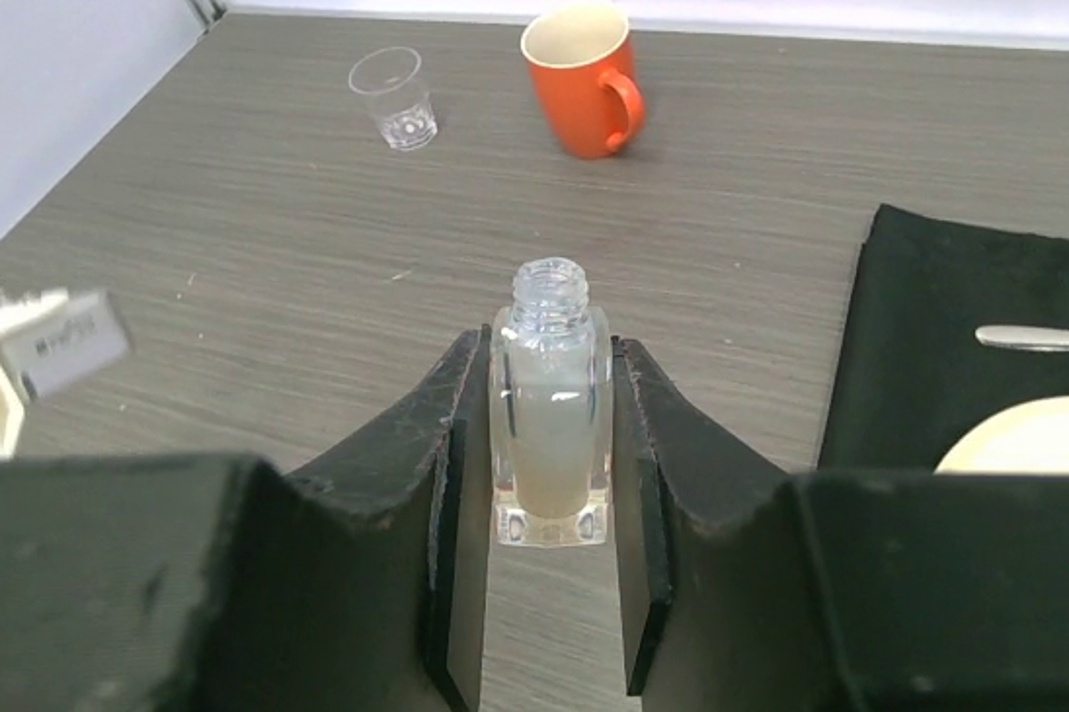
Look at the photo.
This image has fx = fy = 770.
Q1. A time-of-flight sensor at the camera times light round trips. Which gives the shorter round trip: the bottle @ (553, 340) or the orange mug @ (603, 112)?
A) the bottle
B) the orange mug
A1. A

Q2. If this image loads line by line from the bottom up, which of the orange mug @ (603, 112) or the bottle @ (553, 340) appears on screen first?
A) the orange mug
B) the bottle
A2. B

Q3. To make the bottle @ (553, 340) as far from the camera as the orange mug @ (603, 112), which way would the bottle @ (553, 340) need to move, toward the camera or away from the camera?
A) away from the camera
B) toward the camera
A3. A

